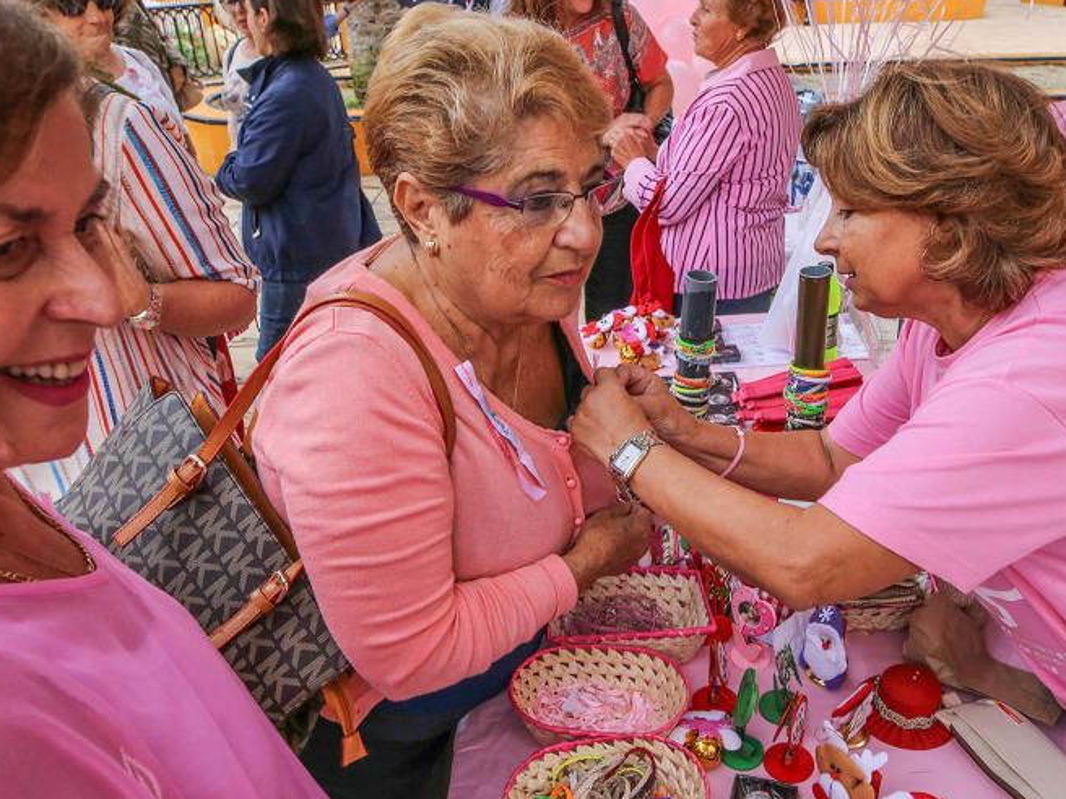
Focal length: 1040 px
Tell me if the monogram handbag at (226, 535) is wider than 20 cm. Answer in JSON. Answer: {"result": true}
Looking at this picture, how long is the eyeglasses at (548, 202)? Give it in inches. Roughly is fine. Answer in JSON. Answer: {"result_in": 7}
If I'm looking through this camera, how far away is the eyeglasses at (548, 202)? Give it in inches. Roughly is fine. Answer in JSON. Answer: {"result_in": 42}
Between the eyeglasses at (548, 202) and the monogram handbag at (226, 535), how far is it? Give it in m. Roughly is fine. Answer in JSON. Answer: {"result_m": 0.47}
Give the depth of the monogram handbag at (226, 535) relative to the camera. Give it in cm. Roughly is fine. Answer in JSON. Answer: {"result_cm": 104}
